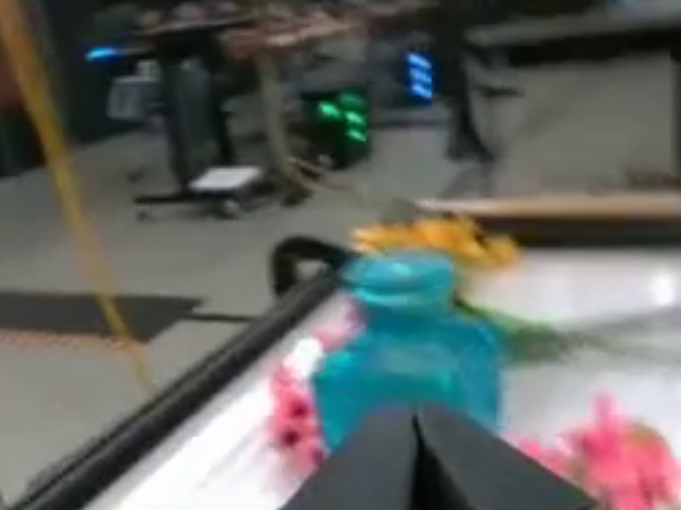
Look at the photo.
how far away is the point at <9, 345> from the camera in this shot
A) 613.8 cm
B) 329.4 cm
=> B
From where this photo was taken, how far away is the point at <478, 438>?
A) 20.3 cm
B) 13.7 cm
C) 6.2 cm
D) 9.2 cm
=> D
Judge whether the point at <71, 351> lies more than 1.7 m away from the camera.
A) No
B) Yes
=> B
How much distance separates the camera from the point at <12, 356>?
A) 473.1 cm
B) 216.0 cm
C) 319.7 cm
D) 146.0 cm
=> C
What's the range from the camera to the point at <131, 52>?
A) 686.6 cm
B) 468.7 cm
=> B
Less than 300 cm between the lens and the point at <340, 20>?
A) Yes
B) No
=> B
